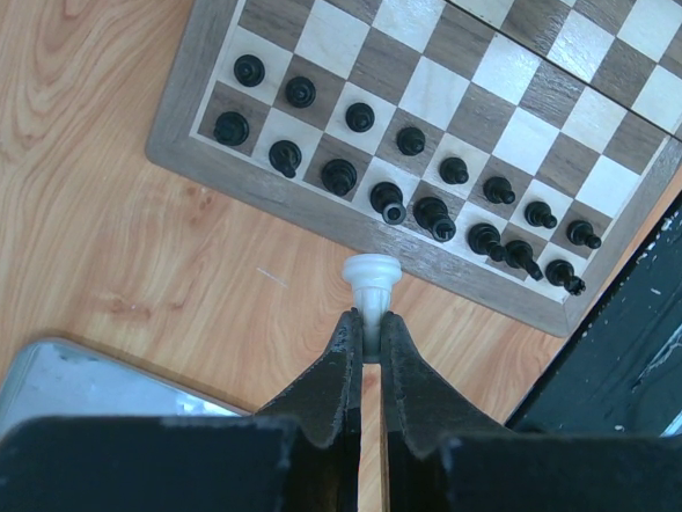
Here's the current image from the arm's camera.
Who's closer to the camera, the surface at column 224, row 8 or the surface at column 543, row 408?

the surface at column 224, row 8

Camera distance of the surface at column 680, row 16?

0.264 meters

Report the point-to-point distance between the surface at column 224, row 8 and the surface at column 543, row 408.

0.348 meters

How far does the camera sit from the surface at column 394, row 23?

0.261 meters

